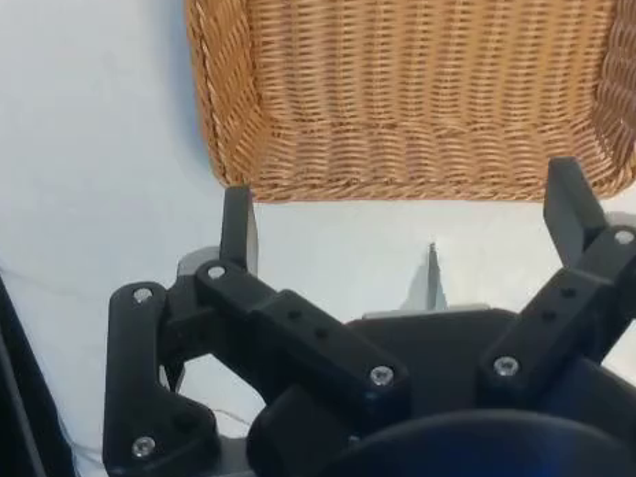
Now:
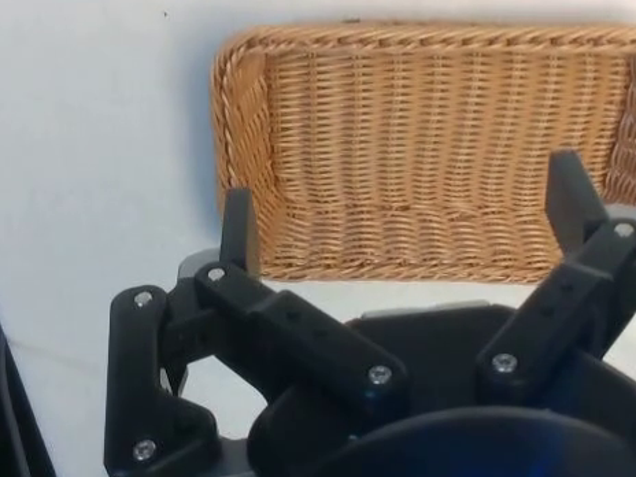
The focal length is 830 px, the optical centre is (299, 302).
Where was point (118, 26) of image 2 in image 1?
out of view
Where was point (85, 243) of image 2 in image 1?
[70, 168]
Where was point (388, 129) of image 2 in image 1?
[372, 41]
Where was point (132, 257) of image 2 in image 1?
[117, 181]
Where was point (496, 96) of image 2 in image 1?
[483, 3]
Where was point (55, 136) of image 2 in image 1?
[33, 55]
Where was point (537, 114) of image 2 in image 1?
[526, 22]
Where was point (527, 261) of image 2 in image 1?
[516, 177]
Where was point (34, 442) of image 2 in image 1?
[32, 372]
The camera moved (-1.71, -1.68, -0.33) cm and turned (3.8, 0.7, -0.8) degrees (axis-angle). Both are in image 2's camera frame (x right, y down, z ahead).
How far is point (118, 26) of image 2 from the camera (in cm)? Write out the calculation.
Match in image 1: out of view, so can't triangulate
Depth: about 54.3 cm
